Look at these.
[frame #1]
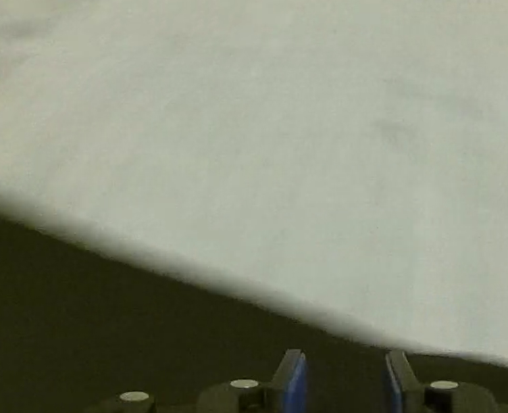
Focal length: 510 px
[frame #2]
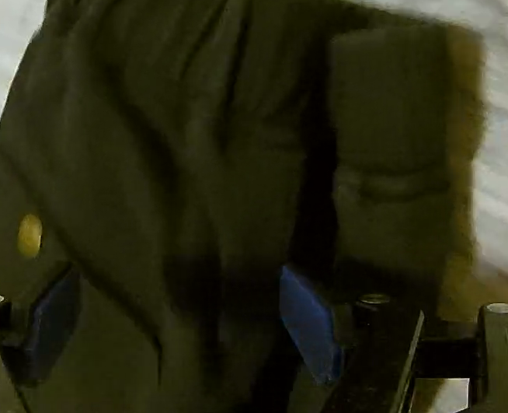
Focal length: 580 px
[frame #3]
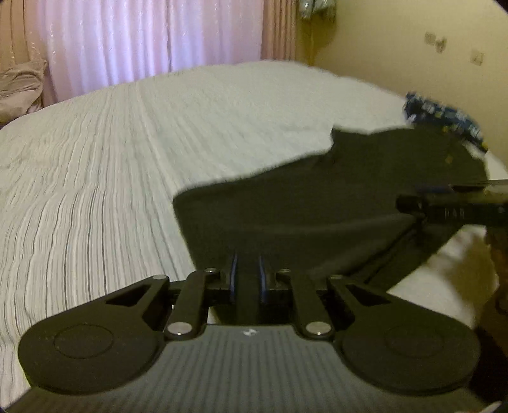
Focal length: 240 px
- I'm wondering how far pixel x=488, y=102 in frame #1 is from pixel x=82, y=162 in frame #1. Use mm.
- 367 millimeters
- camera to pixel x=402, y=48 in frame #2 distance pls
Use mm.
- 165 millimeters
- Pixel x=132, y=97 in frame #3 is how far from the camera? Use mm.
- 749 millimeters
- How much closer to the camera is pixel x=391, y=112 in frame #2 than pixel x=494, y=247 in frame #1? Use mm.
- 175 millimeters
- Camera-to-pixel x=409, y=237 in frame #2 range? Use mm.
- 158 millimeters
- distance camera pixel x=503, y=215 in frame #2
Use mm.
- 161 millimeters
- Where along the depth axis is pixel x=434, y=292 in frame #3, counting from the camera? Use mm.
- 152 millimeters
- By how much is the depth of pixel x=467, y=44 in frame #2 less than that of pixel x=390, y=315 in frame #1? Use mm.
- 109 millimeters
